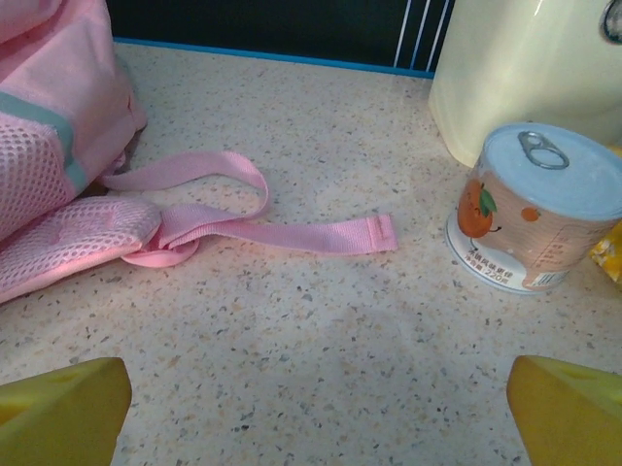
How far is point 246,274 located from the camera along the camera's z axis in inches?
8.12

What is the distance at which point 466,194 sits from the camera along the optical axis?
212mm

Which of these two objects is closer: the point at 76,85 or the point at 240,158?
the point at 76,85

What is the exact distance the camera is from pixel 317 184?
26.2 cm

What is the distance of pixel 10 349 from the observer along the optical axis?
169 millimetres

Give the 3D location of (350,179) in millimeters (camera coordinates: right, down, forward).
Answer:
(27, -41, 269)

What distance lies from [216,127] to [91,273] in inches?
5.92

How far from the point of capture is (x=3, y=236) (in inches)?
6.82

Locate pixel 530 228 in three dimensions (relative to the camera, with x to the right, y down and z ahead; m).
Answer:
(0.107, -0.004, 0.185)

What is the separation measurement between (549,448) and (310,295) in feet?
0.434

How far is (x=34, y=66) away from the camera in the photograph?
180 mm

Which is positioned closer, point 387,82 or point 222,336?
point 222,336

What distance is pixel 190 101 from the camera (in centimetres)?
32.1

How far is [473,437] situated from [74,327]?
0.186 meters

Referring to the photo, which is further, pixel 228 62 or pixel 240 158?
pixel 228 62

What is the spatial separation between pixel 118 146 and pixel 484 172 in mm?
220

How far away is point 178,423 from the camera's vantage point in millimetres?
154
